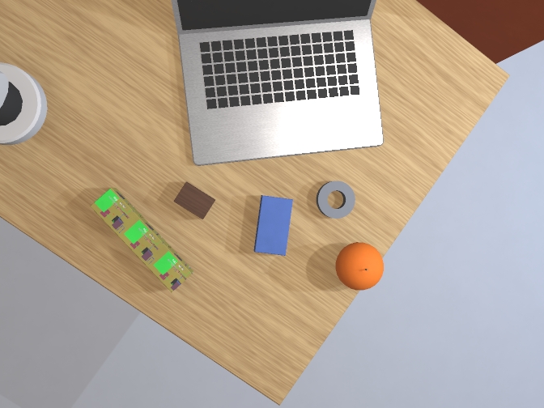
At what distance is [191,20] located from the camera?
0.81 metres

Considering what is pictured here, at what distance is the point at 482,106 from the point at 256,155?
420 millimetres

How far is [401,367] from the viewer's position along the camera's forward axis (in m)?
1.56

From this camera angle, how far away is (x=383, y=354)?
155.9 cm

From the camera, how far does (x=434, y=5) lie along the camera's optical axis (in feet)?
3.32

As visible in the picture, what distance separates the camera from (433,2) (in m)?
1.00

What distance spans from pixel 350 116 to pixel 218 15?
275 mm

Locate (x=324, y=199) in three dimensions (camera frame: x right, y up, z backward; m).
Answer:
(0.089, 0.008, -0.851)

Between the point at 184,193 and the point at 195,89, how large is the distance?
17.6 centimetres

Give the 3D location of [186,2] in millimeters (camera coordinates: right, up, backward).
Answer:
(-132, 310, -771)

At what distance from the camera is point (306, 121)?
33.59 inches

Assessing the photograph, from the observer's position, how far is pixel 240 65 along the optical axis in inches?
33.09

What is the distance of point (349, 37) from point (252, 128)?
0.23 metres

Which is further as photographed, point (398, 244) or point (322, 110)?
point (398, 244)

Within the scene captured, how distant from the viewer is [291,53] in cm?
84.8

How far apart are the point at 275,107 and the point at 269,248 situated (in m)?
0.24

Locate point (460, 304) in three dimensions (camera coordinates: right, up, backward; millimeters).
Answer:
(600, -321, -1581)

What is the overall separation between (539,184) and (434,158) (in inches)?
36.04

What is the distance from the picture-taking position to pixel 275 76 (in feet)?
2.78
